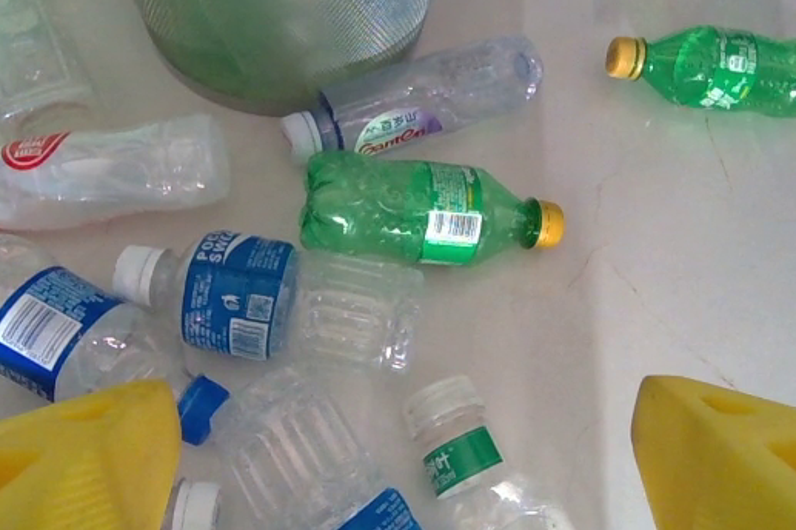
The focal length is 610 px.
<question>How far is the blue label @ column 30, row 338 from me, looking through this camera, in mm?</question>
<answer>About 279 mm</answer>
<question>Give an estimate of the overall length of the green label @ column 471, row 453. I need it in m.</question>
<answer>About 0.035 m</answer>
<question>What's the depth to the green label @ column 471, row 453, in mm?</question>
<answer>About 290 mm</answer>
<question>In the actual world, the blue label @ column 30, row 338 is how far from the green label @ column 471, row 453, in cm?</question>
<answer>About 21.5 cm</answer>
